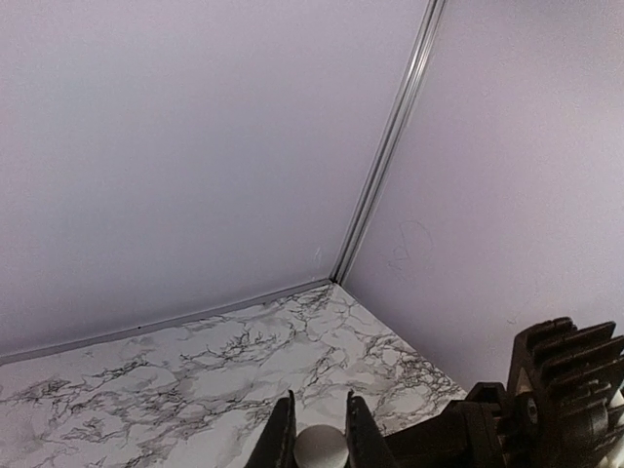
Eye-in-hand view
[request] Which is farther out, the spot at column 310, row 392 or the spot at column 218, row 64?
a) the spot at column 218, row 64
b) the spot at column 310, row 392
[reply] b)
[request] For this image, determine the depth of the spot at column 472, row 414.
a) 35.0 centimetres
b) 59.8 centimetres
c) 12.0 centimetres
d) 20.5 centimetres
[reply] c)
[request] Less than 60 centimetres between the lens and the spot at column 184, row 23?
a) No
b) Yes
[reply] b)
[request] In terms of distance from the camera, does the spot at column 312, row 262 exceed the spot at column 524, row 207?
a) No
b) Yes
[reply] b)
